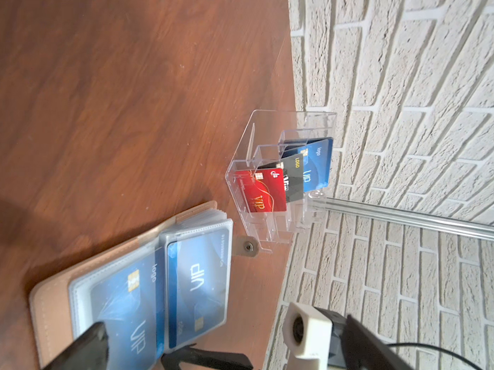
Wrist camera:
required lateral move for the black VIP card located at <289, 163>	right
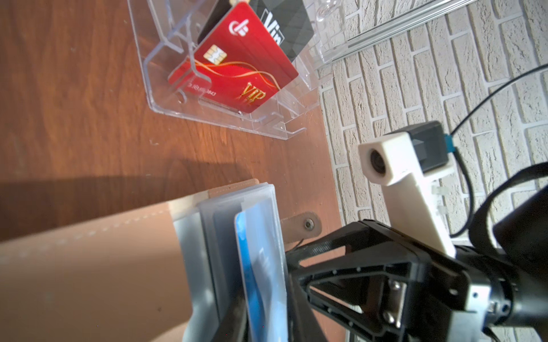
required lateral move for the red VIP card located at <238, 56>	left
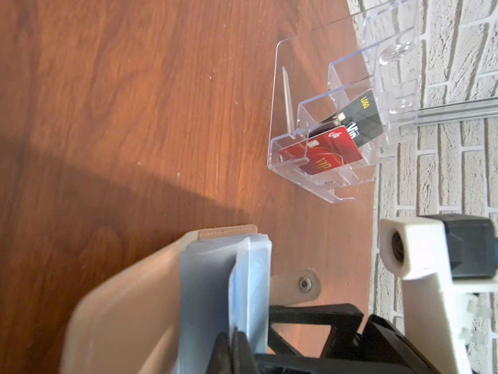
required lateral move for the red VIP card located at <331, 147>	right
